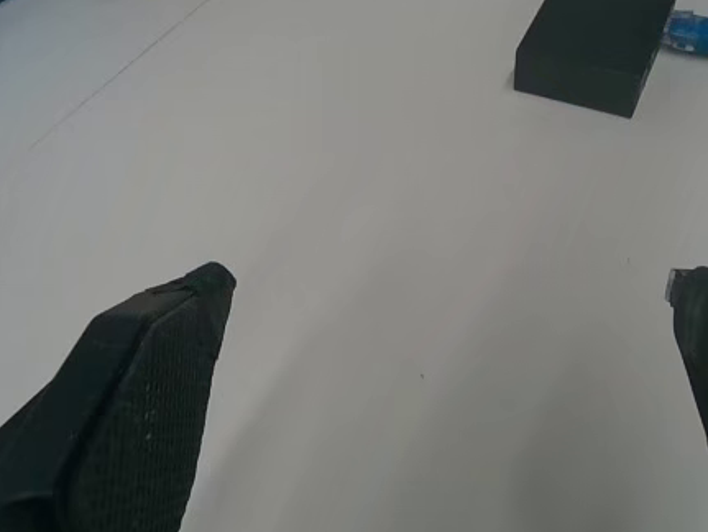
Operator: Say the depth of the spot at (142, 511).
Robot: 72 mm
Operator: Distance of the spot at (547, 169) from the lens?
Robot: 214 mm
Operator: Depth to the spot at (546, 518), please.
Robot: 150 mm
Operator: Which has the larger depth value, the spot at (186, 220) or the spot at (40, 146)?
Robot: the spot at (40, 146)
